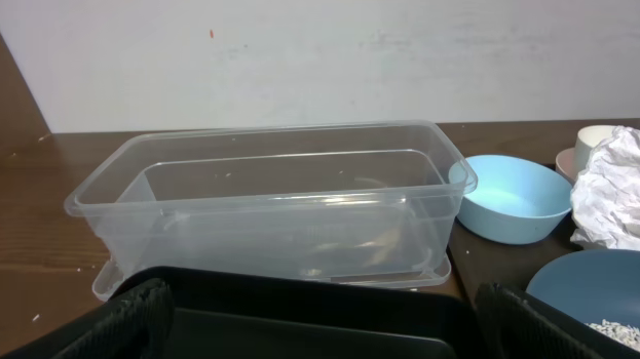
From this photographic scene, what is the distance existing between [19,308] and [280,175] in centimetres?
27.3

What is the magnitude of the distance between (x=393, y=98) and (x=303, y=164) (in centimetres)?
27.9

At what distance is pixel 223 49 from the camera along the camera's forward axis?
0.56 meters

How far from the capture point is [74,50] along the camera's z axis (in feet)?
1.87

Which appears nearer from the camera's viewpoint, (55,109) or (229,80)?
(229,80)

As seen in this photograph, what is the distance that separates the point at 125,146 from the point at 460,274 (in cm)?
35.4

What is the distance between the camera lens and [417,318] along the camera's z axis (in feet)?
0.82

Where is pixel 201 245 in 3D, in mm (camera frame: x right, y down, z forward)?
(-98, 55, 278)

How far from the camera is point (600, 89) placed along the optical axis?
0.56m

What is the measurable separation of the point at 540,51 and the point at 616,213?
0.35 meters

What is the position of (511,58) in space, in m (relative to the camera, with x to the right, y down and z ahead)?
(0.313, -0.198, 0.538)

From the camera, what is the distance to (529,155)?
486 millimetres

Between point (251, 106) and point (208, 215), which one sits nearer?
point (208, 215)

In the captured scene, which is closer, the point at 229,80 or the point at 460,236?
the point at 460,236

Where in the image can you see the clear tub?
(270,200)

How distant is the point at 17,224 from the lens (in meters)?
0.41

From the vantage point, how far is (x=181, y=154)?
38.5cm

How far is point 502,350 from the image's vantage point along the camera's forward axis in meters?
0.08
